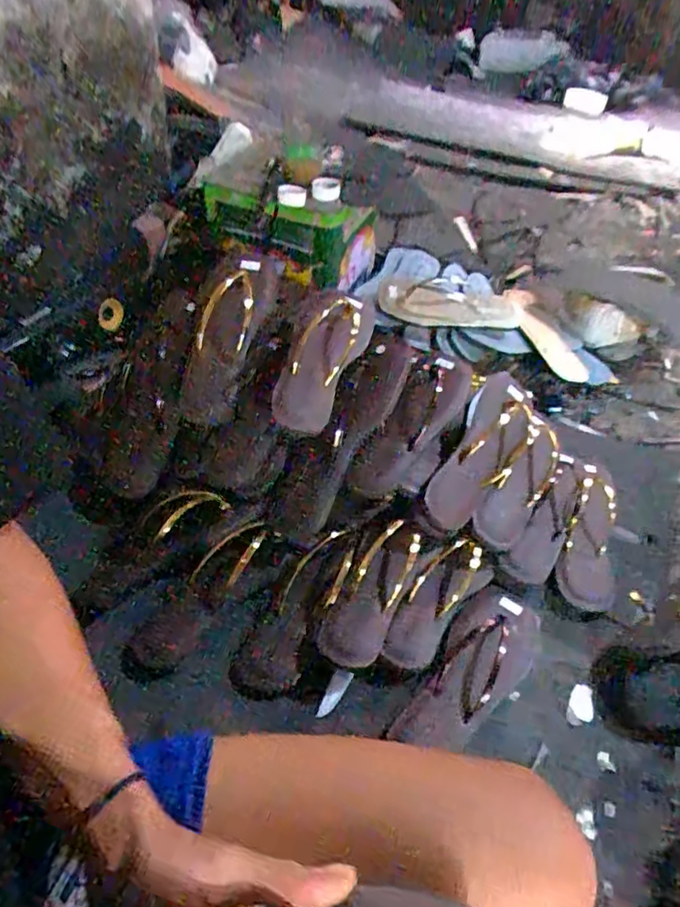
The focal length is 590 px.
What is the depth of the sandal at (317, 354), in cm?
69.7
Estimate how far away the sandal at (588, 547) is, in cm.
74.0
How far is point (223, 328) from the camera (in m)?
0.71
